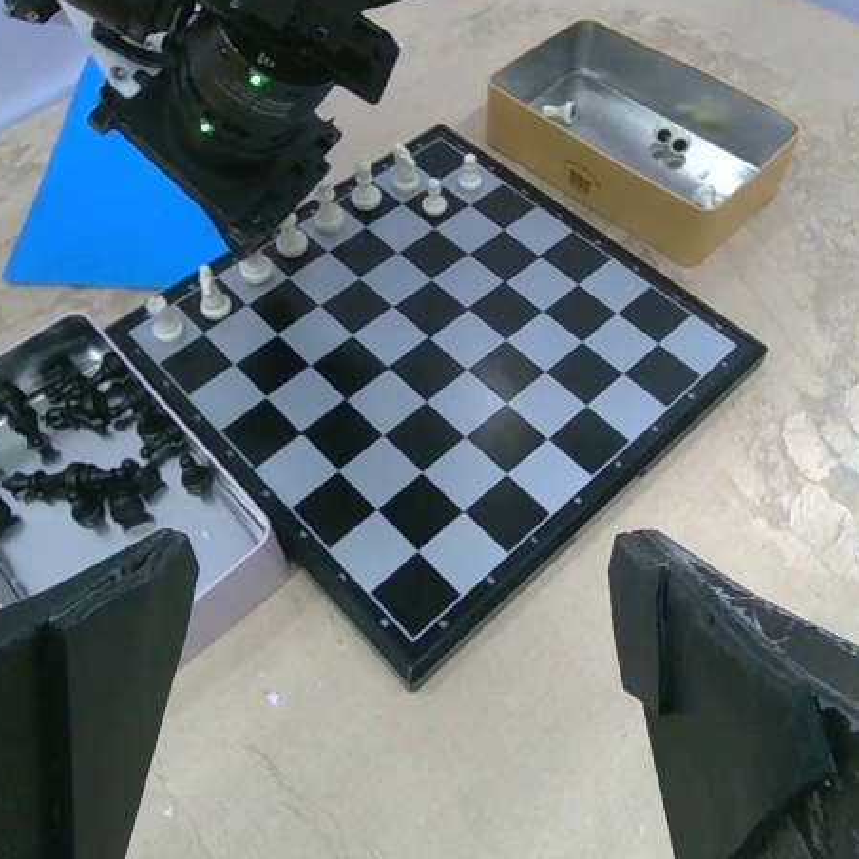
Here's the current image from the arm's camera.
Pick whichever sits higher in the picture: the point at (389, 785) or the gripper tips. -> the gripper tips
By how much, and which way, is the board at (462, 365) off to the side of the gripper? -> 12 millimeters right
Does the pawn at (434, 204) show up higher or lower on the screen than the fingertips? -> higher
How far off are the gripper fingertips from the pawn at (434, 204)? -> 421 millimeters
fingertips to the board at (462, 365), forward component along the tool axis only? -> 256 millimeters
